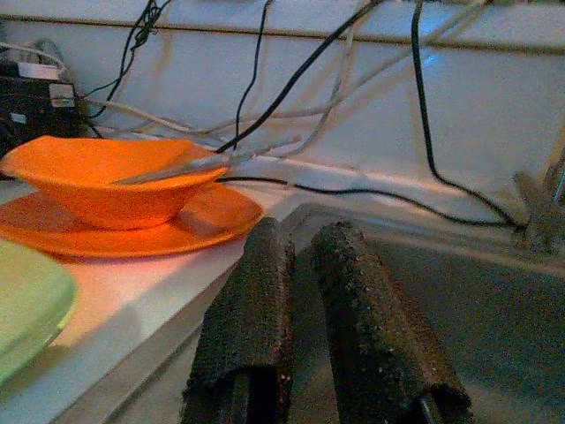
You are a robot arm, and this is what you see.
1. Tell me the distance from the viewpoint to the point at x=442, y=30. Use mm. Roughly is fine. Just the number.
354
2. The point at x=15, y=317 further away than the point at x=558, y=53? (Y/N)
N
3. How far away does the point at x=77, y=17 sit from the point where this was shot, in mm? Roughly is fine. Just the number.
539
4. Can you tell how far the point at x=198, y=135 is from the camera, in mm? Roughly is fine. Just the number.
505
5. What's the depth to the point at x=362, y=94, in mm? Roughly is fine. Just the number.
414
6. How far into the scene is the point at x=288, y=217, counting from the camera, in mm? Roughly is fine. Just the number.
380
